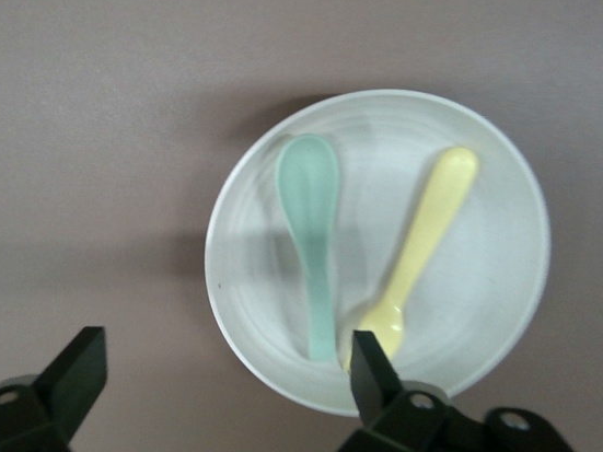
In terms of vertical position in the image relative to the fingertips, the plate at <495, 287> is further up.
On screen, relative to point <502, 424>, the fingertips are higher.
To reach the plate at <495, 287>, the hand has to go right.
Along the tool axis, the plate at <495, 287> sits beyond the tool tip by 0.103 m.
